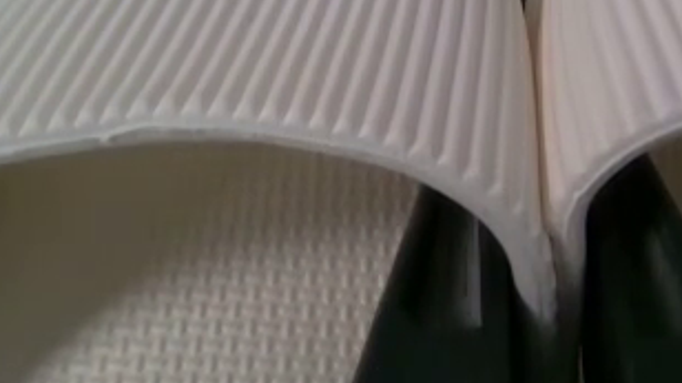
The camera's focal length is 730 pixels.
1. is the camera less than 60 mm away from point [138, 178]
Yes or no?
No.
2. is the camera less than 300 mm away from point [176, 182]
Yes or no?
Yes.
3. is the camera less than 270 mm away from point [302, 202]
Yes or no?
Yes.
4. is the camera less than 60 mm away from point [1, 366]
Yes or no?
No.
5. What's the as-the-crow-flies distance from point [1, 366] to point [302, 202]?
About 54 mm.
